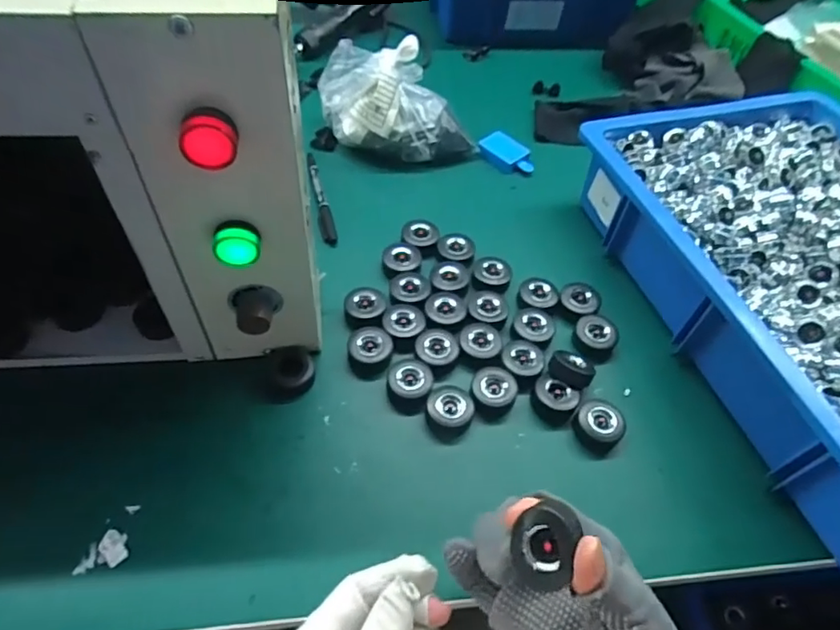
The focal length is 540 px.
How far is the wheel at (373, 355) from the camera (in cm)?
46.7
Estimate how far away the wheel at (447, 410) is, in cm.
43.9
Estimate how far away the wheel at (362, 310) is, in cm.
48.9
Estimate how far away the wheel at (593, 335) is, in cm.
49.1
